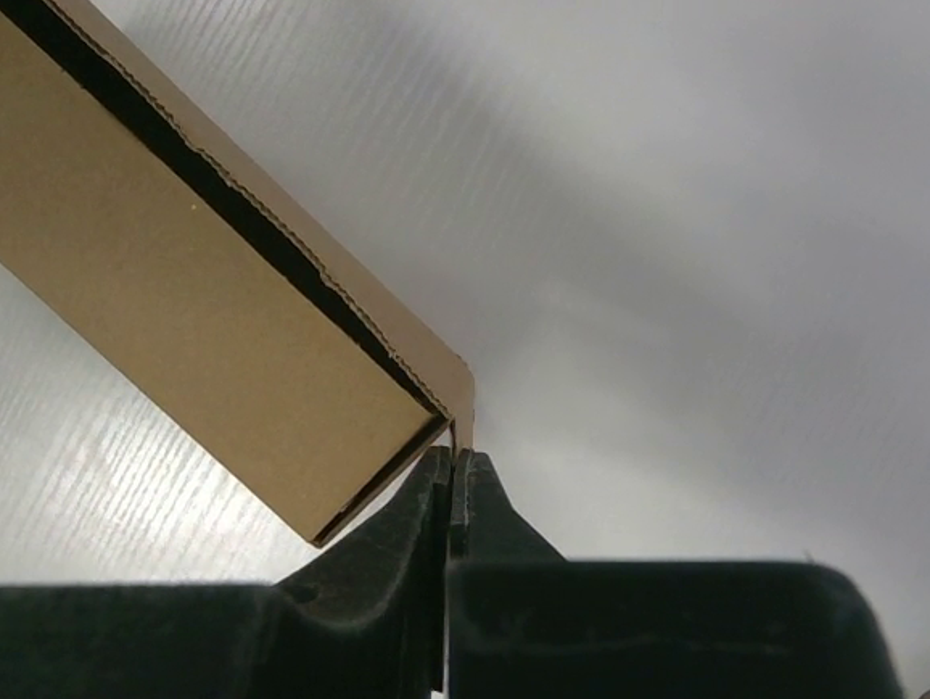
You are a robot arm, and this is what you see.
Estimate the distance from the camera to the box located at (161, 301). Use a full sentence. The camera depth at the box located at (161, 301) is 17cm.
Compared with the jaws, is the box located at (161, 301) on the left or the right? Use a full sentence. To grasp the box located at (161, 301), the jaws have to slide left.
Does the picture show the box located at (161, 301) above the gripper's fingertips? Yes.
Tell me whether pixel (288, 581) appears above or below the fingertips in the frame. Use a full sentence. Pixel (288, 581) appears below the fingertips in the frame.
